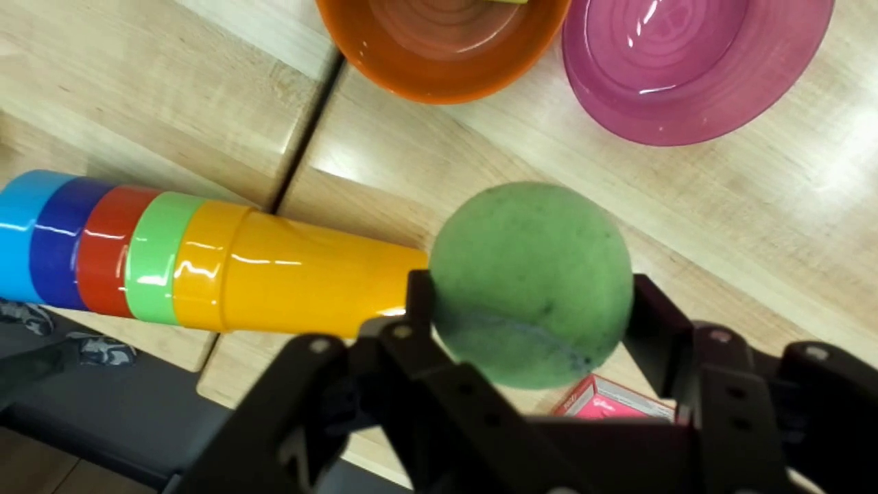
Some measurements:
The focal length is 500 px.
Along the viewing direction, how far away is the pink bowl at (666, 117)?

Its depth is about 27.6 centimeters.

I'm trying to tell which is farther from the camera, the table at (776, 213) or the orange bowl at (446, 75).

It's the table.

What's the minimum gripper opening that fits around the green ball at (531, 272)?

Best guess: 5.5 centimeters.

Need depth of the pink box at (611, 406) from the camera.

It's roughly 39.4 centimeters from the lens.

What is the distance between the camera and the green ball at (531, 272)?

It's roughly 12.6 centimeters from the lens.

